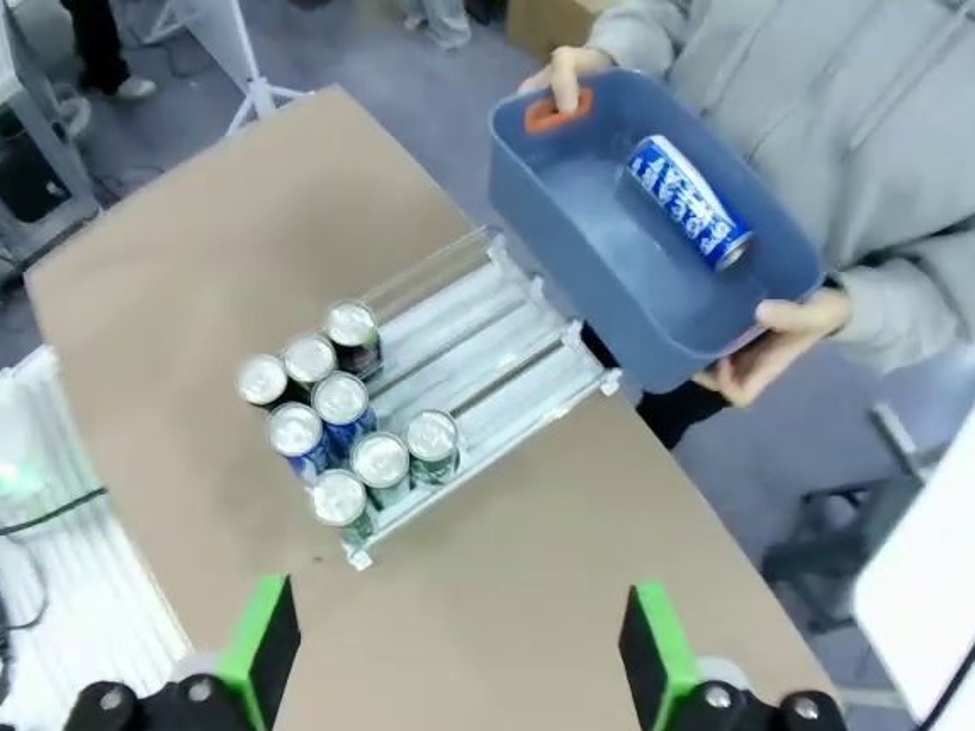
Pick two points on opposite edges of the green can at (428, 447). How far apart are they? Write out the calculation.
Real span ≈ 4.7 cm
Opposite edges: (408, 447), (459, 447)
Span in pixels = 459 - 408 = 51 px
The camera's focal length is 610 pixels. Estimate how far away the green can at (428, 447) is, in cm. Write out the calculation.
Distance = focal length · real span / span in pixels = 610 · 4.7 / 51 = 56.2 cm
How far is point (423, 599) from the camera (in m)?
0.655
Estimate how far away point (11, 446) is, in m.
0.785
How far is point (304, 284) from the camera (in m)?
0.771
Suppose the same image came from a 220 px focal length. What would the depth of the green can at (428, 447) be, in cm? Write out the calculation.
Distance = focal length · real span / span in pixels = 220 · 4.7 / 51 = 20.3 cm
